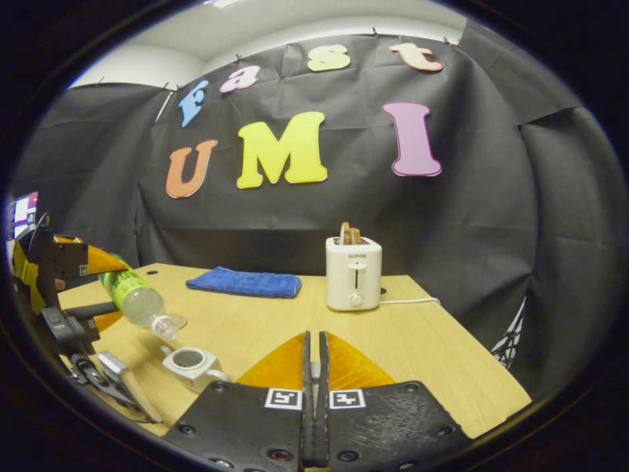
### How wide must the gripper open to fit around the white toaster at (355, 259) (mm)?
That'd be about 118 mm.

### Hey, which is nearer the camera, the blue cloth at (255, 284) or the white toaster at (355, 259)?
It's the white toaster.

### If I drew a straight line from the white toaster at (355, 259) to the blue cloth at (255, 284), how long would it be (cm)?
The distance is about 30.8 cm.

